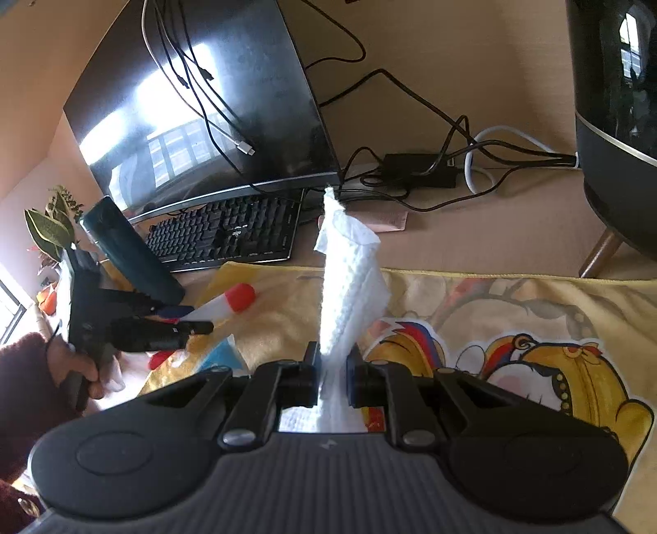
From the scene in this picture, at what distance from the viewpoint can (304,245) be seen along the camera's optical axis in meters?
0.436

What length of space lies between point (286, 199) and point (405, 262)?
0.209m

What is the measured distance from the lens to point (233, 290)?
0.378 metres

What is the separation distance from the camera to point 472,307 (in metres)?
0.262

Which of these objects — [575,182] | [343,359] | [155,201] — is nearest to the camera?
[343,359]

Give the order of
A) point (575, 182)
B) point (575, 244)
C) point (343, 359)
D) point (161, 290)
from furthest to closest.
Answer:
point (161, 290) → point (575, 182) → point (575, 244) → point (343, 359)

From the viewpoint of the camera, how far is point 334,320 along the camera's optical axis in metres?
0.122

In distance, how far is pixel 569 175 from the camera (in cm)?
32.4

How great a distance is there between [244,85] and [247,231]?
0.731 ft

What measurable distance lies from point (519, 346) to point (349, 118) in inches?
15.66

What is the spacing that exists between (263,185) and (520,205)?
34.7 cm

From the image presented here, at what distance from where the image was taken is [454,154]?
32.2 centimetres

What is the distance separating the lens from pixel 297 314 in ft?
1.130

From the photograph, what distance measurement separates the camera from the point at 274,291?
0.387 metres

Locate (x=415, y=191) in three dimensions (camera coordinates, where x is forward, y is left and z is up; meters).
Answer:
(0.426, -0.129, 0.124)

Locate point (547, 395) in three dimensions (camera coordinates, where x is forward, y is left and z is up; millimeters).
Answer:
(176, -169, -92)

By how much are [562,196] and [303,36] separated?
0.428 metres

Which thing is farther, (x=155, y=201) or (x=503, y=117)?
(x=155, y=201)

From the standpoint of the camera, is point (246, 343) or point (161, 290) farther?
point (161, 290)

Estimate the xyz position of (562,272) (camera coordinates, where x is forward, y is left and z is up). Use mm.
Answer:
(242, -239, 3)

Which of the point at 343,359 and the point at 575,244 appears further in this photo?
the point at 575,244

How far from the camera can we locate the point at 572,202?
0.959ft

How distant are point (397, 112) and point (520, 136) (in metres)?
0.183
